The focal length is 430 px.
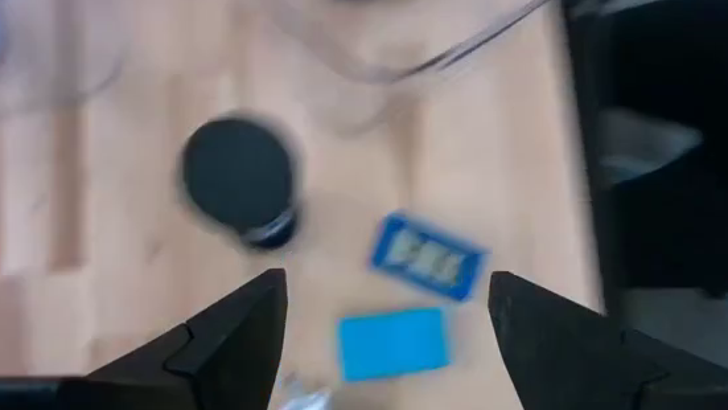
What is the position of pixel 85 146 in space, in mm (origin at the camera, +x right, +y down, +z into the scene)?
(-165, -35, 246)

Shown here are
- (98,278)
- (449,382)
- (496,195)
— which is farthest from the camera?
(496,195)

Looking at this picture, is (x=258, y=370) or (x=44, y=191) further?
(x=44, y=191)

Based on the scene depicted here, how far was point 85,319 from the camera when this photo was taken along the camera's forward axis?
0.757ft

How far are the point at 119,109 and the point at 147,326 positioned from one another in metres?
0.13

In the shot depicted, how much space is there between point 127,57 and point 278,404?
0.745ft

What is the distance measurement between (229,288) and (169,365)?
196 millimetres

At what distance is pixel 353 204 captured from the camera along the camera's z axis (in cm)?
26.7

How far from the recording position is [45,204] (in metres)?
0.24

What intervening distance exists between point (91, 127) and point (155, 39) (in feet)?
0.22

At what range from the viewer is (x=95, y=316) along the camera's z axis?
9.13 inches

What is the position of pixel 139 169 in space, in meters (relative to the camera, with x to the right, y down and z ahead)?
(-0.133, -0.021, 0.249)

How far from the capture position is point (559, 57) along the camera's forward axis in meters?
0.31

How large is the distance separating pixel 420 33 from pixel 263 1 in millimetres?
105

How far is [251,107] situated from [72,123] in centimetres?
10.5

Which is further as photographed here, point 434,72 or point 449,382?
point 434,72

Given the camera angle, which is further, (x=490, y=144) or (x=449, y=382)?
(x=490, y=144)

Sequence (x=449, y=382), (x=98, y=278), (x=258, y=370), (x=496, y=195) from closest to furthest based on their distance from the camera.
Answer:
(x=258, y=370)
(x=98, y=278)
(x=449, y=382)
(x=496, y=195)

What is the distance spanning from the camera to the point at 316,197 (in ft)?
0.87

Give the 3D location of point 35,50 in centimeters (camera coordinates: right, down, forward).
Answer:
(-19.7, -9.2, 24.9)

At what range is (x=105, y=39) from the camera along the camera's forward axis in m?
0.26

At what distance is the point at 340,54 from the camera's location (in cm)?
28.1

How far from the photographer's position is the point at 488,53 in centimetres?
29.9
